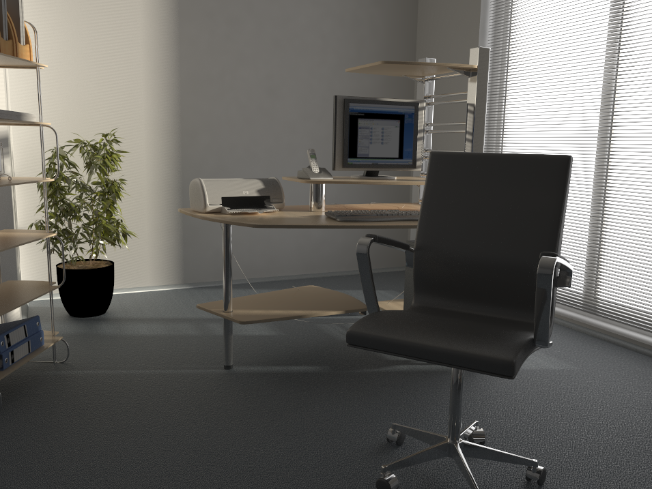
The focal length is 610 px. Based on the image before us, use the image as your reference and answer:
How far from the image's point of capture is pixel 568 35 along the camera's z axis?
12.5 ft

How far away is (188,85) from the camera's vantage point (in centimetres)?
428

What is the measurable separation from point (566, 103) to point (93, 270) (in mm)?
3107

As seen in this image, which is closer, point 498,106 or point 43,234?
point 43,234

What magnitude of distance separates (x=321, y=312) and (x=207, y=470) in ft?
3.39

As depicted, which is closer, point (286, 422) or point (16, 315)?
point (286, 422)

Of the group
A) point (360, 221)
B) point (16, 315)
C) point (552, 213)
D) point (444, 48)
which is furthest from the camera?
point (444, 48)

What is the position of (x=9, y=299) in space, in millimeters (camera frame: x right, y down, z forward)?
(-1342, 234, 2583)

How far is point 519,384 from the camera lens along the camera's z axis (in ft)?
9.04

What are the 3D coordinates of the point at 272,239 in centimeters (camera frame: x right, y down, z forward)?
(-42, -4, 472)

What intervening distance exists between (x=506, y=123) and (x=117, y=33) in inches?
106

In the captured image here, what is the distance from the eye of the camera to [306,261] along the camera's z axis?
16.0 feet

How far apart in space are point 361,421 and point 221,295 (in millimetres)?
2130

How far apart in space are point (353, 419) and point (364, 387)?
0.33 meters

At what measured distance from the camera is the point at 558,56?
3.90 meters

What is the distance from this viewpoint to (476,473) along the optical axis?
6.52 ft

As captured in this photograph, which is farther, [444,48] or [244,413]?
[444,48]

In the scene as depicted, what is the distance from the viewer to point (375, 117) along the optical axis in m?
3.13

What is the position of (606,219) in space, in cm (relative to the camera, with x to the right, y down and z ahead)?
(169, -15, 362)

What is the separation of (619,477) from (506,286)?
73 cm

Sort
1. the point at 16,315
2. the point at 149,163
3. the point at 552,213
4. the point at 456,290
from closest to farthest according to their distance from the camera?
1. the point at 552,213
2. the point at 456,290
3. the point at 16,315
4. the point at 149,163

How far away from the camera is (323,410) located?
2.45 meters

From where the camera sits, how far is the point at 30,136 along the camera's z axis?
12.8ft
